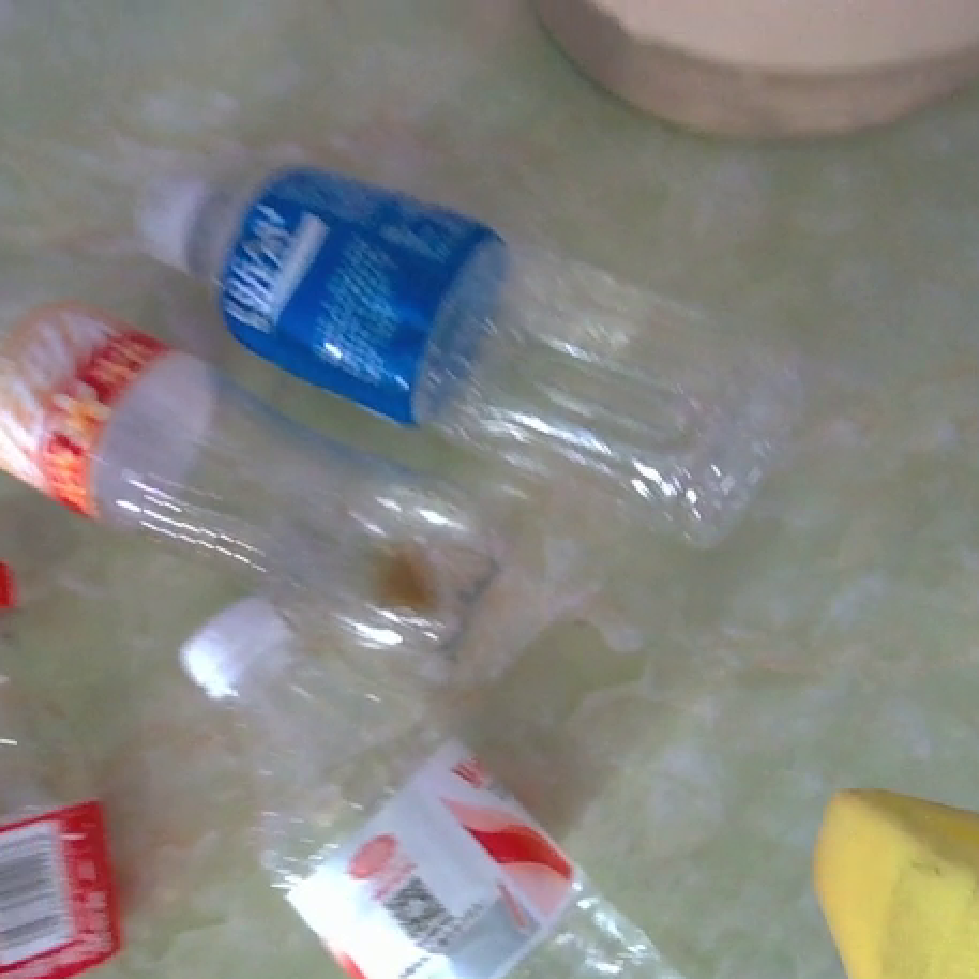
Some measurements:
Suppose the robot spins its wrist half a turn around the camera's viewing axis. Would the white-labelled bottle at (431, 890) then appear left or right of the red-capped bottle at (78, 405)?
left
Of the two ends of the x-interval covering the blue-labelled bottle at (356, 290) and the red-capped bottle at (78, 405), which, left or right, is set by the red-capped bottle at (78, 405)?
left
